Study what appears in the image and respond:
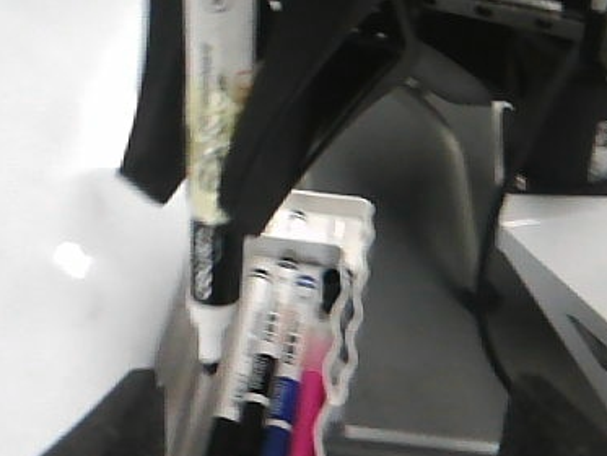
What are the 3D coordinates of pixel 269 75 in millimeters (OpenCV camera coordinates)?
(-8, -36, 187)

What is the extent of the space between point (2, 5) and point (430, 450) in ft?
3.050

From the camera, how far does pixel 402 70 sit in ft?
0.654

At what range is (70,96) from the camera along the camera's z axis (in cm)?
35.5

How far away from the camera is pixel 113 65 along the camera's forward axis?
37.8cm

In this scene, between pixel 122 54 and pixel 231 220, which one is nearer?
pixel 231 220

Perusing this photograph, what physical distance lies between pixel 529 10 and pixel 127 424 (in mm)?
154

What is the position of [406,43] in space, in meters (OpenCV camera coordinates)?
(0.025, -0.045, 0.193)

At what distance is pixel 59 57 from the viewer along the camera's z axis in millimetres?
360

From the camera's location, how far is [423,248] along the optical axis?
1339 millimetres

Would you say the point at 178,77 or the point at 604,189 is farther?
the point at 604,189

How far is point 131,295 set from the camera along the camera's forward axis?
33.1 cm

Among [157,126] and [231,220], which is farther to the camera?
[157,126]

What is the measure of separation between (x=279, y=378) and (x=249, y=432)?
3.6 cm

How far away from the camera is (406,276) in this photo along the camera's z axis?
4.280ft

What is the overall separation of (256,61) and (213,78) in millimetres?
11

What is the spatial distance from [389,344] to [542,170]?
784 mm

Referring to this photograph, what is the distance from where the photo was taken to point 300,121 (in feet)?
0.635

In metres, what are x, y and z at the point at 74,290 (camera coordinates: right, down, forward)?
(-0.089, 0.024, 0.317)

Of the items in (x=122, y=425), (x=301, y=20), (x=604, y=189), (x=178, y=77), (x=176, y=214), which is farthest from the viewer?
(x=604, y=189)

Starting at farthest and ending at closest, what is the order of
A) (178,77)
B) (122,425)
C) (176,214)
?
(176,214), (178,77), (122,425)

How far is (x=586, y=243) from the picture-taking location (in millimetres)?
476

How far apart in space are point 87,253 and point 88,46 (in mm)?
106
